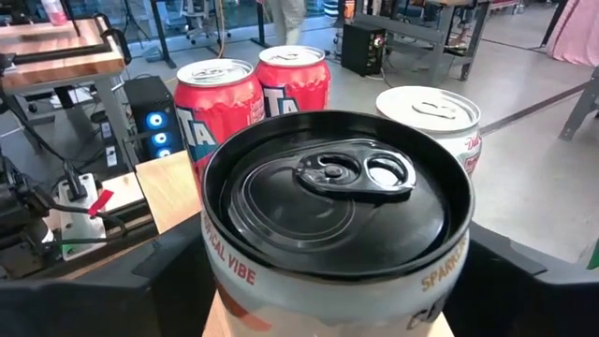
From the end effector fingertips to the silver can at (431,109) it is 3.7 in.
